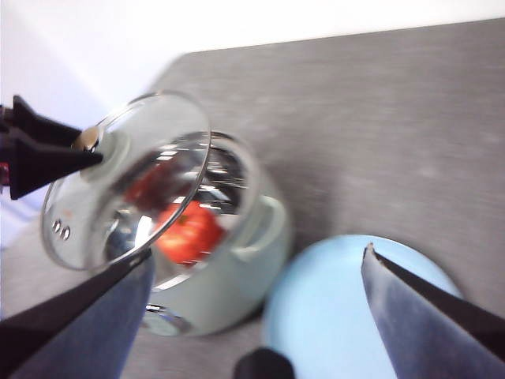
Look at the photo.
- Shift the hand to face the steamer: how much over and up or down?
A. right 1.2 inches / down 5.7 inches B. left 1.2 inches / down 5.7 inches C. right 1.2 inches / up 5.7 inches D. left 1.2 inches / up 5.7 inches
- B
- What's the sideways correction so the jaws line up with the pumpkin?
A. left 3.3 inches B. right 3.3 inches
- A
- I want to touch the plate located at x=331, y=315. How should I move, in my own frame?
A. right 3.2 inches / up 8.1 inches / forward 8.1 inches B. right 3.2 inches / down 8.1 inches / forward 8.1 inches C. left 3.2 inches / down 8.1 inches / forward 8.1 inches D. left 3.2 inches / up 8.1 inches / forward 8.1 inches
- B
- Euclidean distance, fingertips → the raised lid?
A. 14.5 inches B. 5.7 inches C. 9.1 inches
- A
- Looking down the gripper's axis, how far ahead of the tips is the pumpkin?
A. 21.5 inches B. 10.5 inches
- B
- Measured only along the gripper's pointing direction, how far away from the fingertips is the steamer?
A. 25.2 inches B. 7.8 inches C. 14.0 inches
- B
